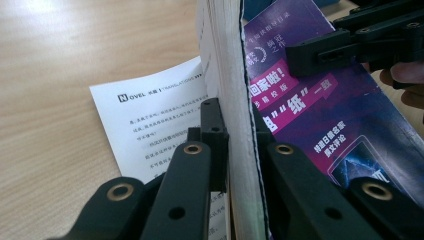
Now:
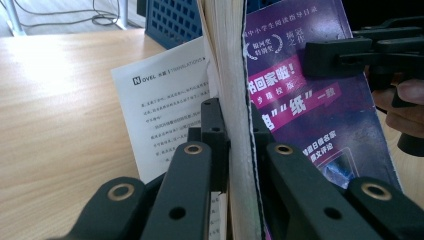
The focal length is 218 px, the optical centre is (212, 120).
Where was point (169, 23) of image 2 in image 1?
out of view
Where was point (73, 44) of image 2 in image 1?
out of view
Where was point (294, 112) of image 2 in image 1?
moved
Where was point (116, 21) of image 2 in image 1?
out of view
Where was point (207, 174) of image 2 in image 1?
on the gripper
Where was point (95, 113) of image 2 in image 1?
[84, 38]
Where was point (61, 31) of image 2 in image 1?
out of view
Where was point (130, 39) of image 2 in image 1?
out of view
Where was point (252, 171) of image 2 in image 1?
moved
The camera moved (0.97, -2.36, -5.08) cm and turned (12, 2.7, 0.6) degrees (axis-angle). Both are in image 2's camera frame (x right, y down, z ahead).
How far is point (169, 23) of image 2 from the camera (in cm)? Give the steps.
Match in image 1: out of view, so can't triangulate
Depth by eye ≈ 39.7 cm
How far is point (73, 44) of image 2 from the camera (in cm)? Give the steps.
Match in image 1: out of view, so can't triangulate
Depth by eye ≈ 35.1 cm
